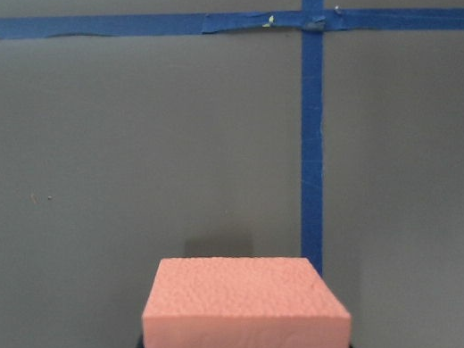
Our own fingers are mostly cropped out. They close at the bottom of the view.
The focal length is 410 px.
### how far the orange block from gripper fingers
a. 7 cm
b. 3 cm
b. 3 cm

